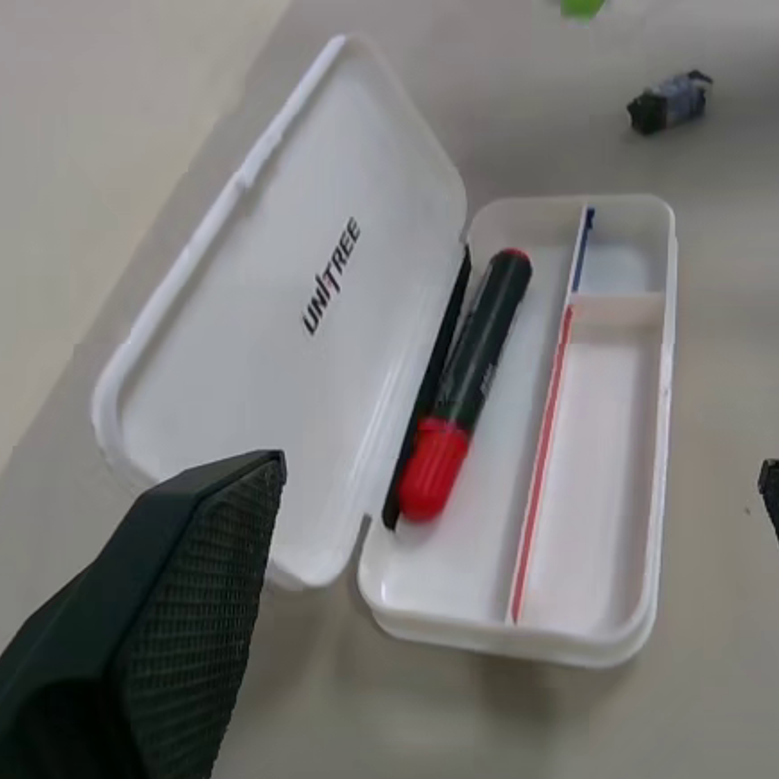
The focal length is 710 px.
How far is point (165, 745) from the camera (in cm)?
6.5
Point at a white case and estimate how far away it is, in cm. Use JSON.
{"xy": [604, 466], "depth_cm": 23.6}
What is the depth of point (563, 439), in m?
0.247
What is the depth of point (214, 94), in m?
0.473
